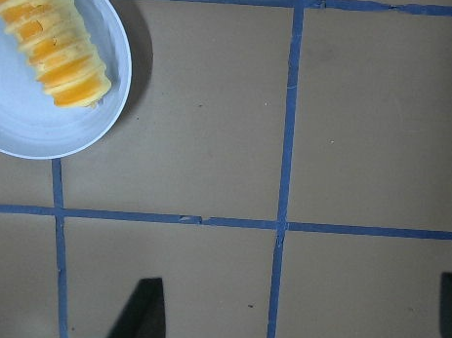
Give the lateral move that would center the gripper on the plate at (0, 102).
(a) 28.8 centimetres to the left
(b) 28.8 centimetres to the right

(a)

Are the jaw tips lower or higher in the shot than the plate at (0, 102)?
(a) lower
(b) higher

(a)

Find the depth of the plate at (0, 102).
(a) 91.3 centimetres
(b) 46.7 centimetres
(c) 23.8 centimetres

(b)

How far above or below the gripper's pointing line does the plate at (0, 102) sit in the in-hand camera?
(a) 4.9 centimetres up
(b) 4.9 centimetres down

(a)

